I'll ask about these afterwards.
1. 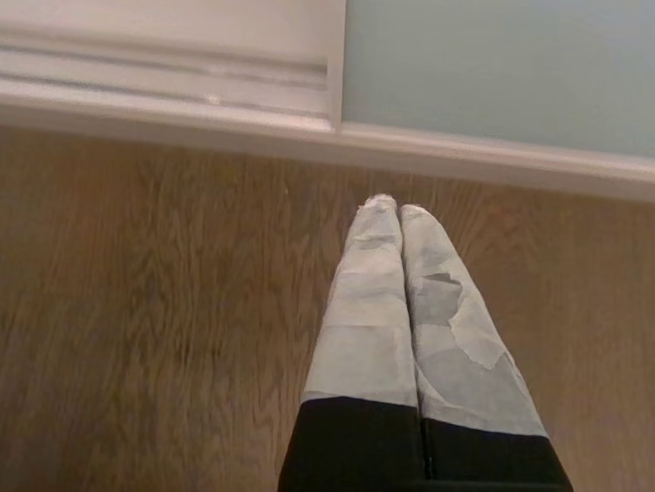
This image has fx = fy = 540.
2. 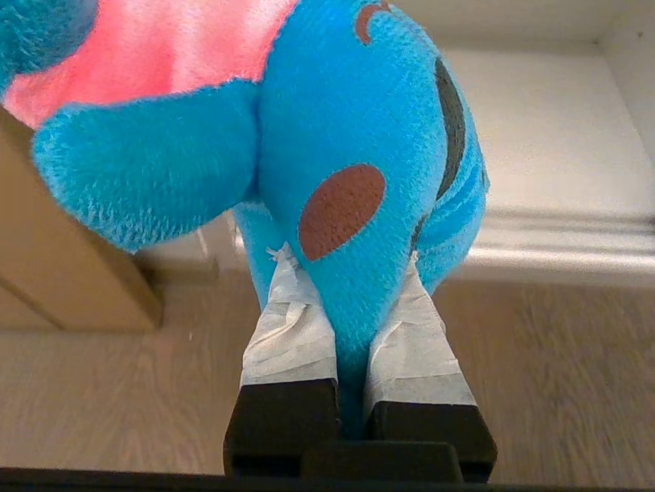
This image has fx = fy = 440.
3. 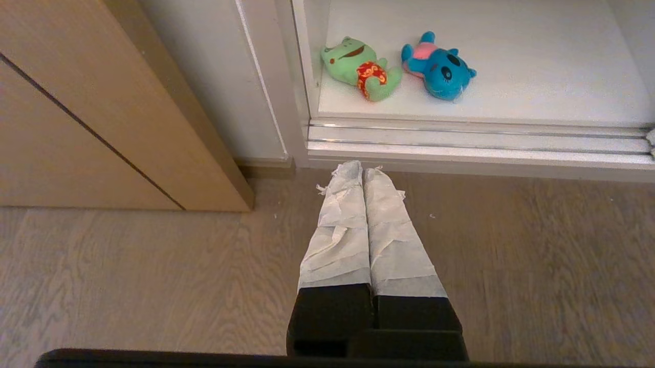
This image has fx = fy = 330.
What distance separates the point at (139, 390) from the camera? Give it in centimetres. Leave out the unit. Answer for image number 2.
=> 68.5
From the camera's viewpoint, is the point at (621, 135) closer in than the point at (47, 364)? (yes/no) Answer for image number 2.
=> no
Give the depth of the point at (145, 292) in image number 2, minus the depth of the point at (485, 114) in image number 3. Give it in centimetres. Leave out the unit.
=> -11.9
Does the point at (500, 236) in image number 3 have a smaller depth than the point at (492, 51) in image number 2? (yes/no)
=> yes
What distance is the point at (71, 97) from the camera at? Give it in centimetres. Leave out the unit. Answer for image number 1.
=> 69.4
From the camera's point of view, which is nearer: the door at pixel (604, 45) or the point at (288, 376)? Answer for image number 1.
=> door at pixel (604, 45)
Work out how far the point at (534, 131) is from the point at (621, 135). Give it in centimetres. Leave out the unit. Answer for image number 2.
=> 18.2
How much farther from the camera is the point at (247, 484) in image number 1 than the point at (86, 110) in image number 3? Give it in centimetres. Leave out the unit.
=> 18.3
